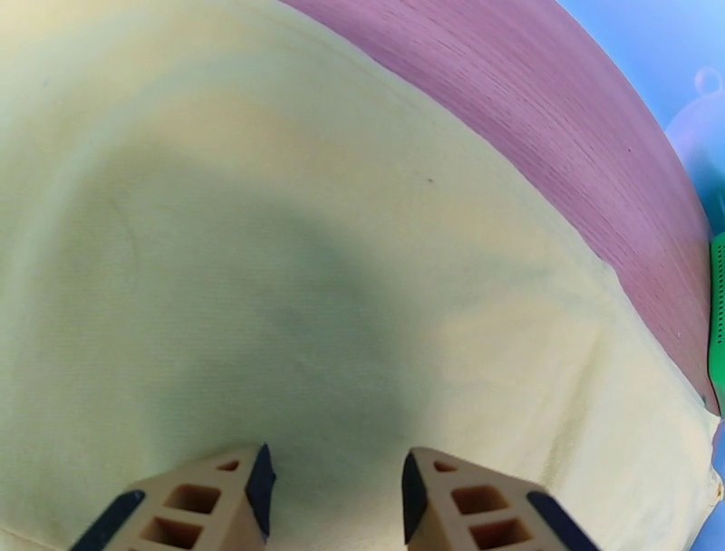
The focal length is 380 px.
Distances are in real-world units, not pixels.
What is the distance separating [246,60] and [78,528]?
161 millimetres

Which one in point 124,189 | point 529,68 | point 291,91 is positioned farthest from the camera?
point 529,68

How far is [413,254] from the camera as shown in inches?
4.74

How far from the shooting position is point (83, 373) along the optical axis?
8.3 cm

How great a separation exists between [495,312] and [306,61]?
112 millimetres

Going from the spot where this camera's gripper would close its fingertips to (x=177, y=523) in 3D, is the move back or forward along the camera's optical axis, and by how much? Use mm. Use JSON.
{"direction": "back", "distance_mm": 36}

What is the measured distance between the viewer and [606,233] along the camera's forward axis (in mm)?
164

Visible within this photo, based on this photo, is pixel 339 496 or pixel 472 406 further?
pixel 472 406

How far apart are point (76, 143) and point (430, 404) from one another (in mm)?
140

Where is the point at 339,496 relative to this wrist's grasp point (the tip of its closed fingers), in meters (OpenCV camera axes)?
(-0.003, 0.016, 0.009)

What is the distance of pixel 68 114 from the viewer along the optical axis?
0.291ft

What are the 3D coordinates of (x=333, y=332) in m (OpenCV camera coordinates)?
(-0.002, 0.015, 0.108)

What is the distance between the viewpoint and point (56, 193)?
86mm

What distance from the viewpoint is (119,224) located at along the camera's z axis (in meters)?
0.092

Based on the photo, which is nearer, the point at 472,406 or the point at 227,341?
the point at 227,341

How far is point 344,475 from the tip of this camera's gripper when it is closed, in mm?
15

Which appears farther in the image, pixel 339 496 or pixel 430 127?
pixel 430 127

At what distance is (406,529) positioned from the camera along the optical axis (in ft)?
0.264

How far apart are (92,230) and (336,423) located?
0.089 m

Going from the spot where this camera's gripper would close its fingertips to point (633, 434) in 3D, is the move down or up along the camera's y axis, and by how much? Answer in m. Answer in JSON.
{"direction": "down", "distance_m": 0.044}

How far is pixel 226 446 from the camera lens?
0.304ft

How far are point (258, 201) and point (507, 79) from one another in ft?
0.458

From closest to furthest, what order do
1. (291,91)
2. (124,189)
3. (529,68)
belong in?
(124,189)
(291,91)
(529,68)

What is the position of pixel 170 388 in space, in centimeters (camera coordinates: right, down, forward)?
(-4.5, 2.9, 9.0)

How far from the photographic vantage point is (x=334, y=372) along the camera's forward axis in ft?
0.349

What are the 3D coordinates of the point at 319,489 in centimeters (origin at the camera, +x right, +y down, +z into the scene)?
(-0.7, 6.2, 9.8)
